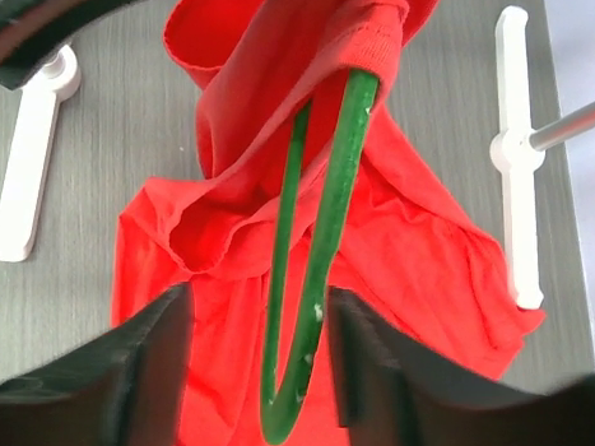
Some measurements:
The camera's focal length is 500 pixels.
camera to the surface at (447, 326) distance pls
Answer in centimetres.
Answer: 54.4 cm
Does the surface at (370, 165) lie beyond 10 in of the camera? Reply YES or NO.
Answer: YES
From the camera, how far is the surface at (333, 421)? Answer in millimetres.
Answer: 491 mm
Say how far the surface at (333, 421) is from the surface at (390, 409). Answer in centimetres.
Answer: 44.6 cm
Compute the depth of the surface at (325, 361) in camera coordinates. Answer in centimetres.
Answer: 50.1 cm
